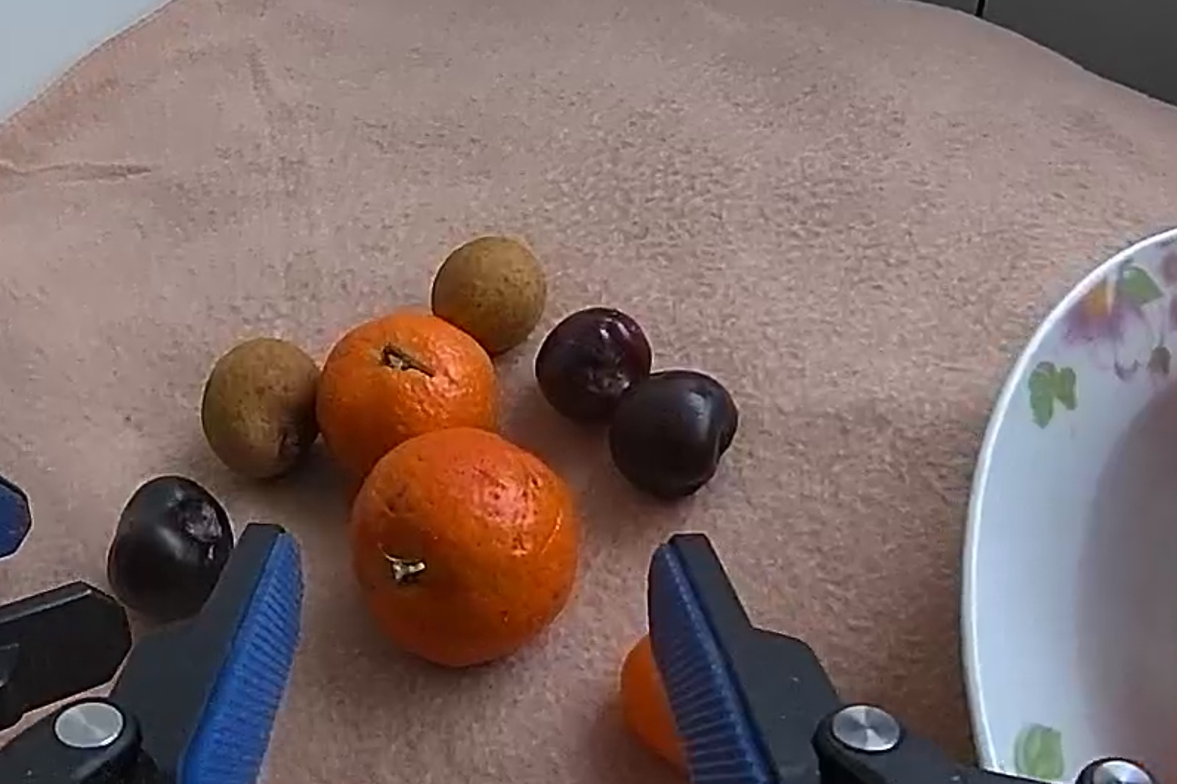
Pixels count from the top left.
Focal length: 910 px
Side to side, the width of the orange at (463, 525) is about 3.7 cm.
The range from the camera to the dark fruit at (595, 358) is 18.1 cm.
